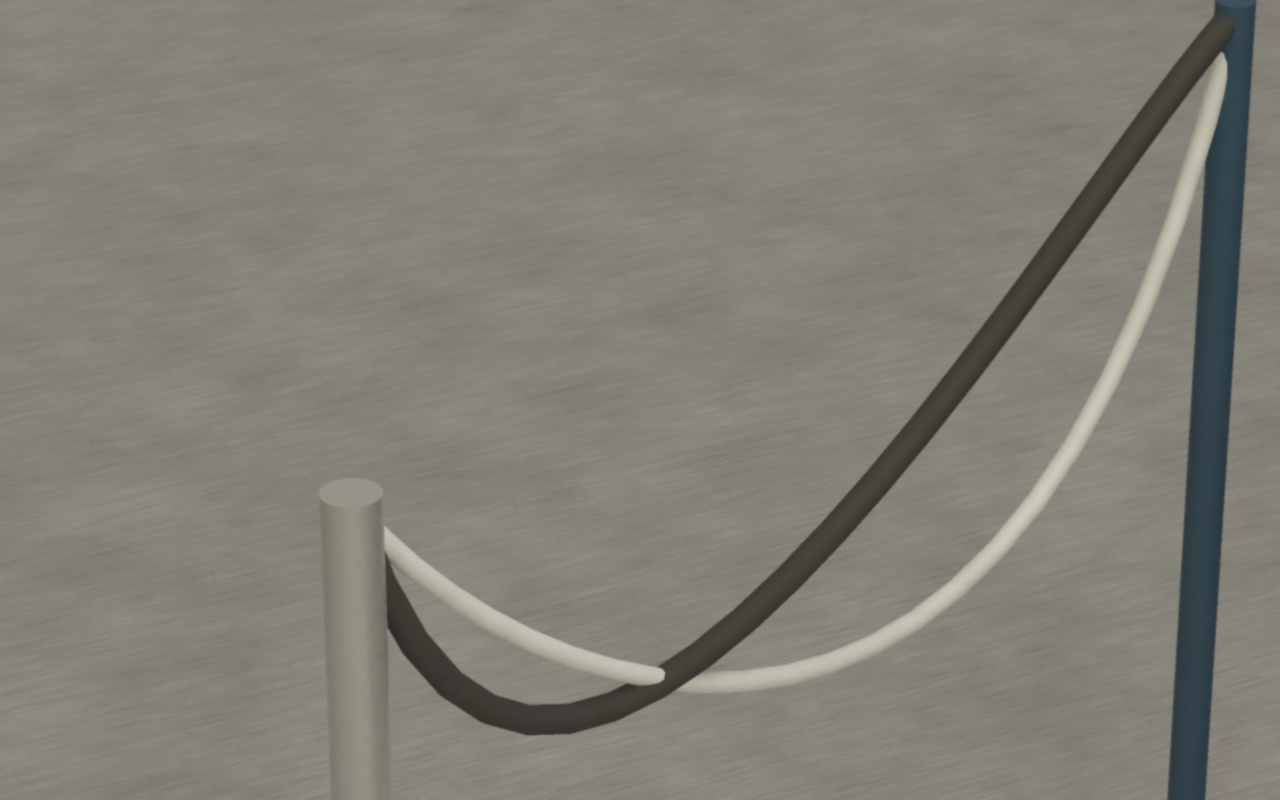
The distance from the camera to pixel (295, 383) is 2.2 metres.
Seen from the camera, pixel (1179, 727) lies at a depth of 1.7 metres.
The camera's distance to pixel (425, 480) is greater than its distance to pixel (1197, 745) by 0.5 metres.
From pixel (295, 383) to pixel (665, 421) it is 0.2 metres.
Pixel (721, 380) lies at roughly 2.2 metres from the camera.
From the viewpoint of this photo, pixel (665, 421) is 2.2 metres away.
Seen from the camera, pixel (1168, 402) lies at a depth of 2.2 metres.
